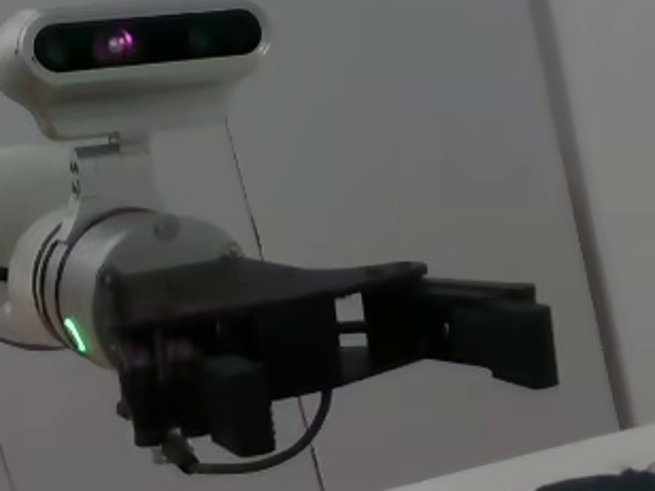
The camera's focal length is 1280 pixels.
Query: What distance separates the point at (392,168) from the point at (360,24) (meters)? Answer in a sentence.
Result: The point at (392,168) and the point at (360,24) are 0.176 meters apart.
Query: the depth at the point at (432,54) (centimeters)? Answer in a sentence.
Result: In this image, the depth of the point at (432,54) is roughly 149.3 centimeters.
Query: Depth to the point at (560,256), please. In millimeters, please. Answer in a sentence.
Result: The range from the camera to the point at (560,256) is 1544 millimeters.
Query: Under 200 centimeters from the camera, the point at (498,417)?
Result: Yes.
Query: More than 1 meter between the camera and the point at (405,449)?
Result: Yes.
